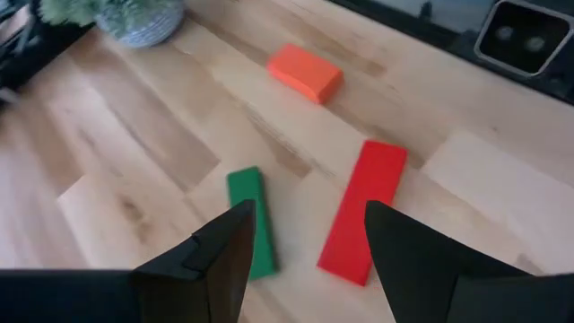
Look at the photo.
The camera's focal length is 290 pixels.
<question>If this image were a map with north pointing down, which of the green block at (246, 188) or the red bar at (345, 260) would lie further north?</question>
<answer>the red bar</answer>
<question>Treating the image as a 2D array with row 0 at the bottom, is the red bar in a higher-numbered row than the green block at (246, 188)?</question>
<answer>no</answer>
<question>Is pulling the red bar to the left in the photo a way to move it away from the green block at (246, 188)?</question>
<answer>no</answer>
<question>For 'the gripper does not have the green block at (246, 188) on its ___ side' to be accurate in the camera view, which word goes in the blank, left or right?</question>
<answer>right</answer>
